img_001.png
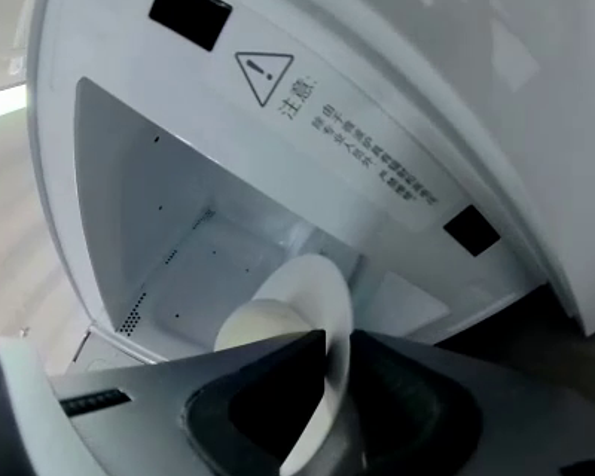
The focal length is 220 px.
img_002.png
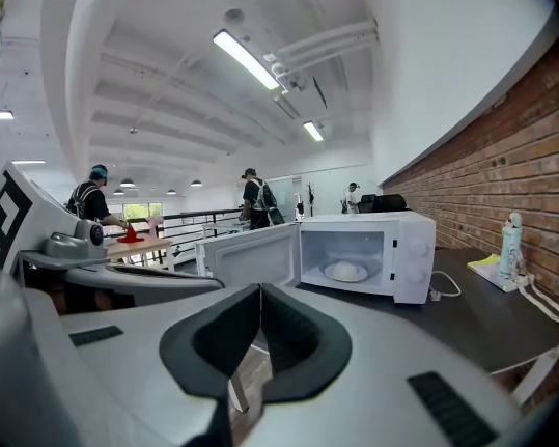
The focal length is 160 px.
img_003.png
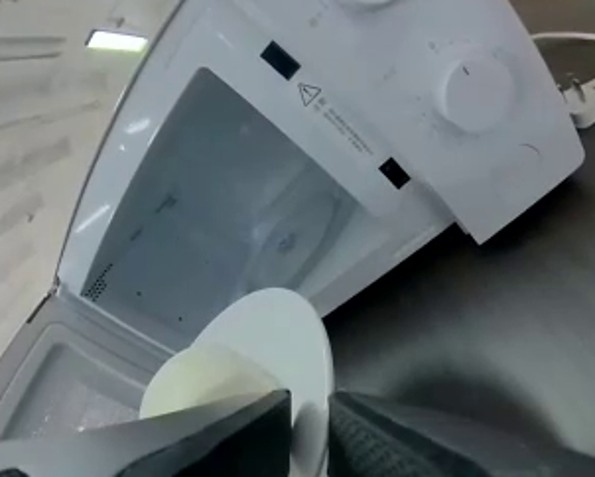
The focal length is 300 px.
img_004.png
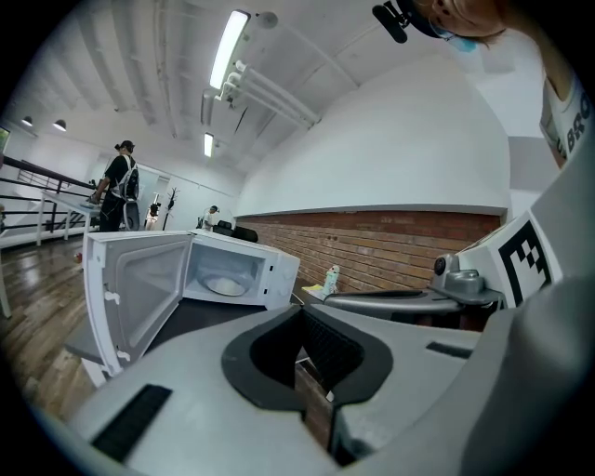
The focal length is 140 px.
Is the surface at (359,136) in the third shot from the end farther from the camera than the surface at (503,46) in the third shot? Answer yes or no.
yes
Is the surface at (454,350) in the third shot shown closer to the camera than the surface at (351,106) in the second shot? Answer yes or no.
yes
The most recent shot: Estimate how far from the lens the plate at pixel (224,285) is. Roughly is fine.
about 51 centimeters
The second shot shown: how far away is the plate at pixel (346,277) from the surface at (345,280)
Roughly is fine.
about 1 centimeter
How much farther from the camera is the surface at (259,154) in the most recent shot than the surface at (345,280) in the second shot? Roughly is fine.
285 centimeters
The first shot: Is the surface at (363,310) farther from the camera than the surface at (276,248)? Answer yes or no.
no
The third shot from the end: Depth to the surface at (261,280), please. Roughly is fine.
about 46 centimeters
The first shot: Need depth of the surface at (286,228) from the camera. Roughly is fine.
about 43 centimeters
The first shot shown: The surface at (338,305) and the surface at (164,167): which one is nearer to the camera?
the surface at (338,305)
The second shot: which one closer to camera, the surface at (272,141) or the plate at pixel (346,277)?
the plate at pixel (346,277)
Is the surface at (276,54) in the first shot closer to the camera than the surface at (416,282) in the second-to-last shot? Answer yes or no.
yes
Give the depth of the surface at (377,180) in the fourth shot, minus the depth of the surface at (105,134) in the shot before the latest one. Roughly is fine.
63 centimeters
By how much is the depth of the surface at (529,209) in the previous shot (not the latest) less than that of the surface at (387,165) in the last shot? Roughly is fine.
60 centimeters
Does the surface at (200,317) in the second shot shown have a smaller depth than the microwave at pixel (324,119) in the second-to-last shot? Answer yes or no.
yes
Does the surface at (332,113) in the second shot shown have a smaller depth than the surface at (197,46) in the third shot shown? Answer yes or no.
no
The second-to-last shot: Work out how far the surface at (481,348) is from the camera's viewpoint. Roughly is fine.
about 16 centimeters
